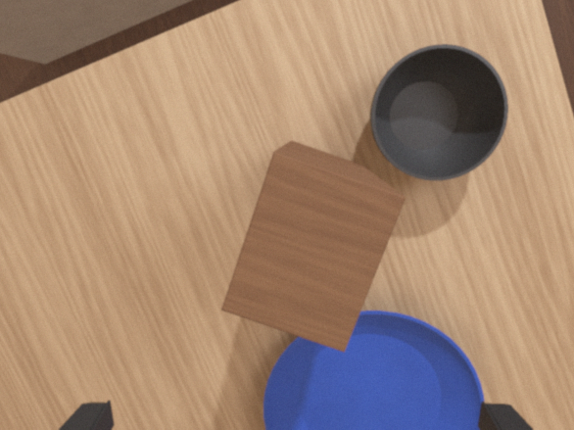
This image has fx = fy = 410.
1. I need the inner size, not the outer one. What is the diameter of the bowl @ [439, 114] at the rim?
Approximately 9.2 cm
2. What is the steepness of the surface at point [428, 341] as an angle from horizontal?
Approximately 31°
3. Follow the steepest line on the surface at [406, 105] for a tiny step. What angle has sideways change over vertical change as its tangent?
Approximately 90°
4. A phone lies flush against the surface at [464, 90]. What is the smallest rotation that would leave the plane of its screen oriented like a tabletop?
Approximately 48°
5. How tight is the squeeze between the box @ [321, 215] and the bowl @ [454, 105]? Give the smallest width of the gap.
Approximately 1.6 cm
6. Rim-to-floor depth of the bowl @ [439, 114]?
Approximately 4.1 cm
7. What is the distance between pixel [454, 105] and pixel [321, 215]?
Approximately 20.8 cm
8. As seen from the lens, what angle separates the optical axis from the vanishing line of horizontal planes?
Approximately 77°
